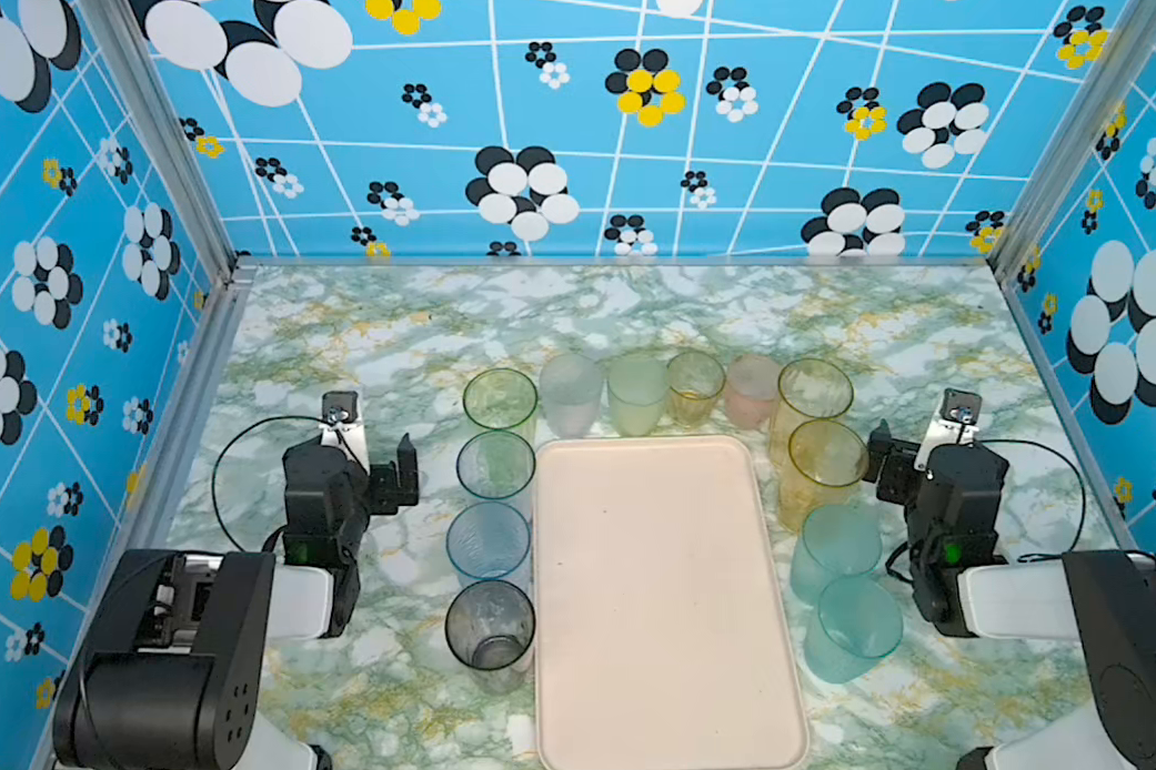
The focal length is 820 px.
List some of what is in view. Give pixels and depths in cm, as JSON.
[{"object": "teal glass", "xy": [851, 634], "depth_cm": 87.3}, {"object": "blue clear glass", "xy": [491, 538], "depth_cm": 86.4}, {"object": "dark grey clear glass", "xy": [490, 635], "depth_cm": 86.4}]
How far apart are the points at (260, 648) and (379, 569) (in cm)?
42.9
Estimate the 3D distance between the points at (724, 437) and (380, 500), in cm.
43.1
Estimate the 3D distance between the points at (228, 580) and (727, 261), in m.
0.94
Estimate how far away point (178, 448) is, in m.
1.05
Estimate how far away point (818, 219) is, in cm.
122.1
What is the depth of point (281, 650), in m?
0.87
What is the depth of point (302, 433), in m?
1.05
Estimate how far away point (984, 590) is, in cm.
67.9
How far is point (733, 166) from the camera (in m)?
1.16
